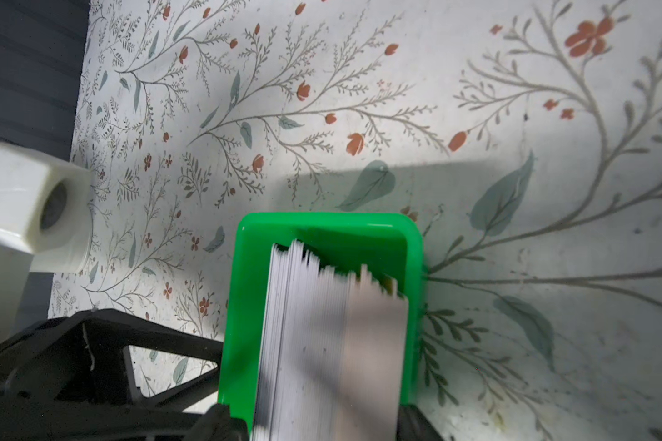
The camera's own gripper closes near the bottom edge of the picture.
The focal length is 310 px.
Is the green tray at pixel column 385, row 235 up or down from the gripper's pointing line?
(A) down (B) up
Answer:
(B)
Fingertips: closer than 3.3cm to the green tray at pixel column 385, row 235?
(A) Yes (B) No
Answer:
(B)
